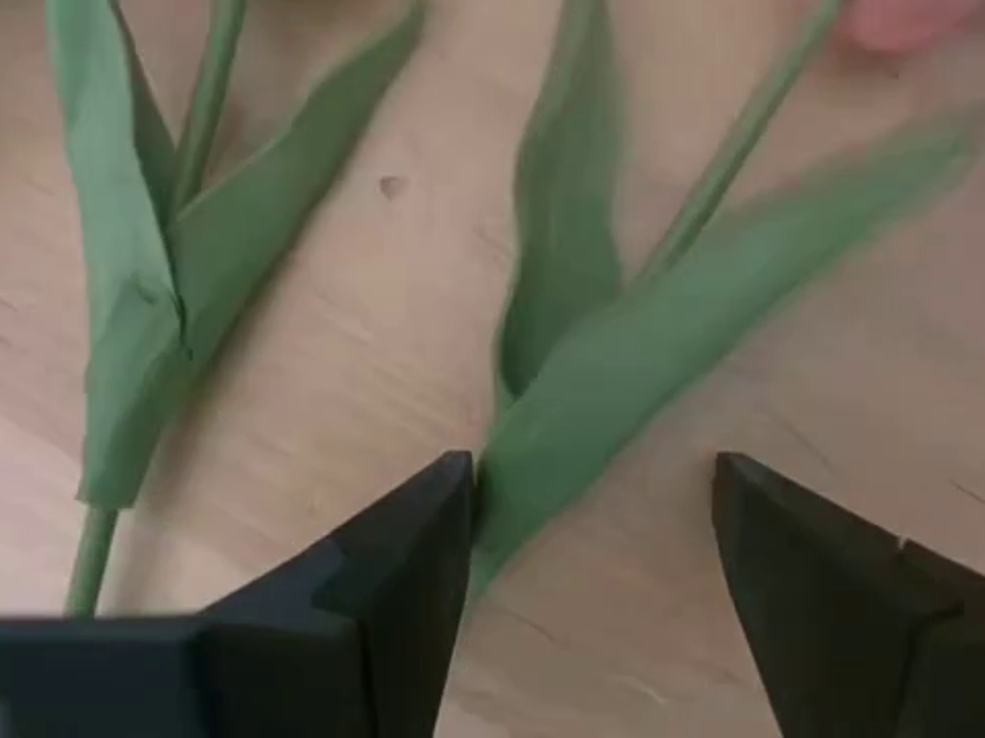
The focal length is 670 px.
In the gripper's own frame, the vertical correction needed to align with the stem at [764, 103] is 58 millimetres up.
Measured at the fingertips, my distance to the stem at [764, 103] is 66 millimetres.
